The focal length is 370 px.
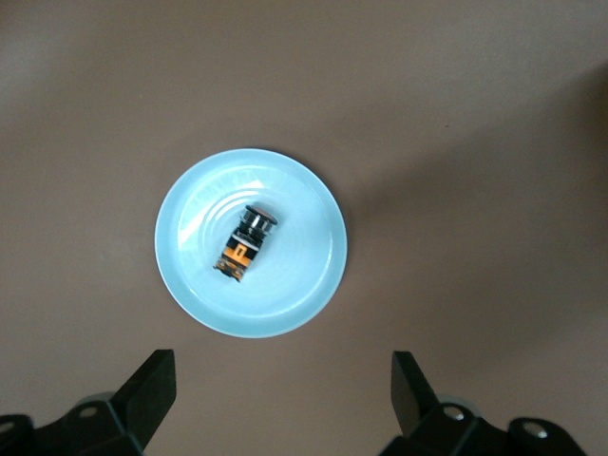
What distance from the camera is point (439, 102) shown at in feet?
1.14

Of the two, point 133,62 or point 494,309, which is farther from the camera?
point 494,309

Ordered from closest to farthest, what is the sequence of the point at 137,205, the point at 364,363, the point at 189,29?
the point at 189,29 → the point at 137,205 → the point at 364,363

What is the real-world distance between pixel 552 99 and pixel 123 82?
1.340ft

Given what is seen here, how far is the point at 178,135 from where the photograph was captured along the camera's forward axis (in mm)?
355

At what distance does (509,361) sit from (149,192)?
415 mm

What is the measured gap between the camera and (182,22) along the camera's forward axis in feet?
1.11

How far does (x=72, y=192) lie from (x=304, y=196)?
0.23 meters

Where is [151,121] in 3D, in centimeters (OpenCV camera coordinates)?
(-15.0, -10.7, 35.3)

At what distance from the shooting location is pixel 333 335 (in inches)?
15.26

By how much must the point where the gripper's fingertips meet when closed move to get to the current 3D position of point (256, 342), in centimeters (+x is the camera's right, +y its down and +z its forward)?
(-4.3, 5.5, 22.5)

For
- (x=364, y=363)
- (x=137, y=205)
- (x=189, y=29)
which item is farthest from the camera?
(x=364, y=363)

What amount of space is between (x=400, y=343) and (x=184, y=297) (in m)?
0.23

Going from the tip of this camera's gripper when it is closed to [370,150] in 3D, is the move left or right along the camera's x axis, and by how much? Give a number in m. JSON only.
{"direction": "right", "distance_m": 0.072}

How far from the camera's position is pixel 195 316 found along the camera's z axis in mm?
365

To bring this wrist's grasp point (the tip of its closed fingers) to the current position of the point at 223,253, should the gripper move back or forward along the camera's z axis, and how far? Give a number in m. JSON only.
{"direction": "forward", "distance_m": 0.172}

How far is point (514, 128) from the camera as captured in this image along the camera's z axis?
0.35 meters

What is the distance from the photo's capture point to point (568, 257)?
14.69 inches

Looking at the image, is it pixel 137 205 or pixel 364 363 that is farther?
pixel 364 363

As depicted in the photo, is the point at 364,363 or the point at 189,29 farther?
the point at 364,363

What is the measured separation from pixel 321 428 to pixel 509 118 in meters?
0.38

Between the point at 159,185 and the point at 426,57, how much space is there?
0.931 ft

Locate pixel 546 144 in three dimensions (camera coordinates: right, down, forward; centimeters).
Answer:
(23.3, -8.5, 35.5)

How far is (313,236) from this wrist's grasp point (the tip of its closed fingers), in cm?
20.8

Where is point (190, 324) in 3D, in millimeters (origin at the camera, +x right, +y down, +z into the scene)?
(-123, 97, 386)

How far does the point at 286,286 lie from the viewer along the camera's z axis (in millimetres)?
373

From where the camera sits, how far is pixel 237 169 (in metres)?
0.35
